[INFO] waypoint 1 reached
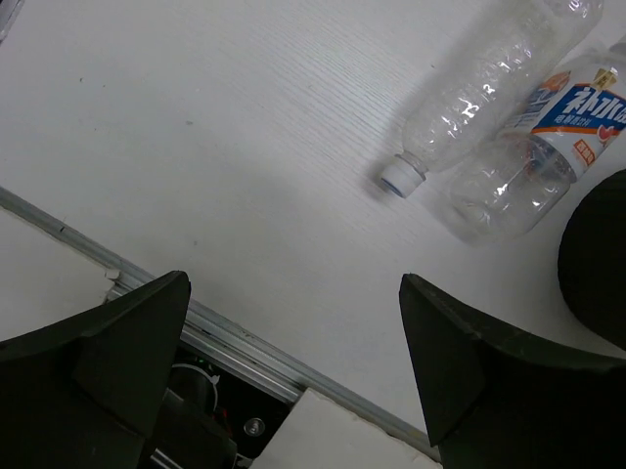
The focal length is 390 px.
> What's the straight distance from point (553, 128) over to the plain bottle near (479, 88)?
6.7 centimetres
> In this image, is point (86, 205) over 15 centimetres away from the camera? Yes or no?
Yes
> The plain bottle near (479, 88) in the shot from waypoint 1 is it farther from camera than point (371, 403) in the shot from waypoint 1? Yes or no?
No
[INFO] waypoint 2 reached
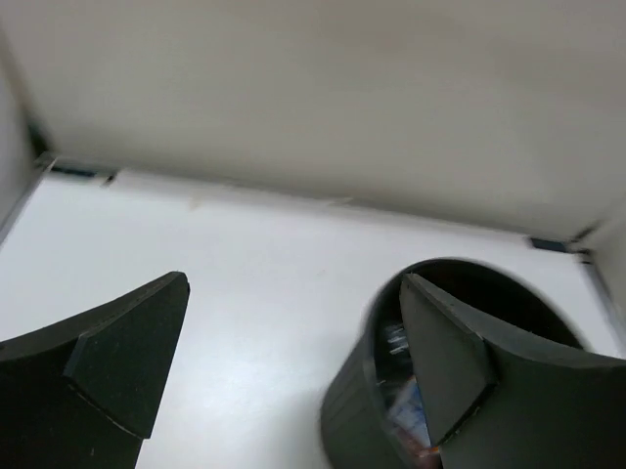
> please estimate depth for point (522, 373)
6.7 centimetres
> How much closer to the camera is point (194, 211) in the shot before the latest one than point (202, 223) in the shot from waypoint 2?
33.7 centimetres
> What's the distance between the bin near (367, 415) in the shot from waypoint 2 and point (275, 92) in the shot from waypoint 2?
49.0 centimetres
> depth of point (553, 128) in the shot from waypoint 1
29.0 centimetres
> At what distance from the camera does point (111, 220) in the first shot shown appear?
33.6 centimetres
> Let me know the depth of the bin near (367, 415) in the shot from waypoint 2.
32.1 centimetres
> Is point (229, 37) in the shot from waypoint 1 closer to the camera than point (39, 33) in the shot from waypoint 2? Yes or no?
Yes
